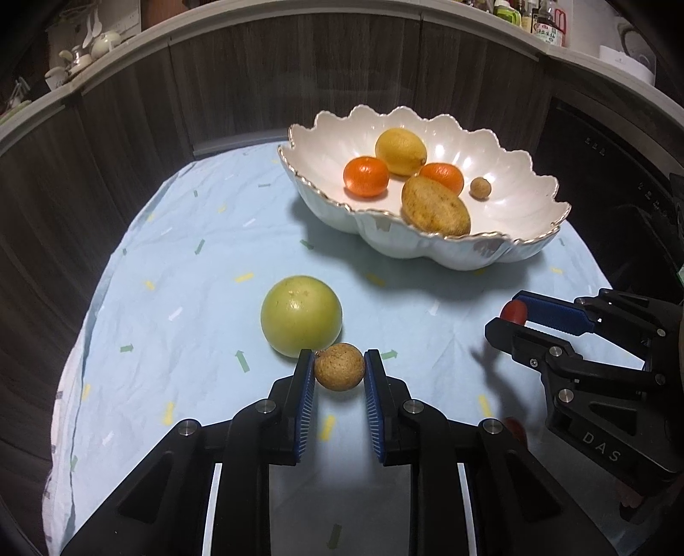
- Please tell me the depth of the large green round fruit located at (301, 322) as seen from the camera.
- 0.132 m.
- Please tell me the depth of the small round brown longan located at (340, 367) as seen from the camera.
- 0.105 m.
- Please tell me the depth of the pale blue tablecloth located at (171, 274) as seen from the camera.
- 0.194 m.
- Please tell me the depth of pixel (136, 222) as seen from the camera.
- 0.233 m.
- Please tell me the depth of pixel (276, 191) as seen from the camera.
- 0.270 m.
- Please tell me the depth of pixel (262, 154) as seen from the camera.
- 0.337 m.
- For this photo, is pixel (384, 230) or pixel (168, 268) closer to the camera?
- Pixel (384, 230).
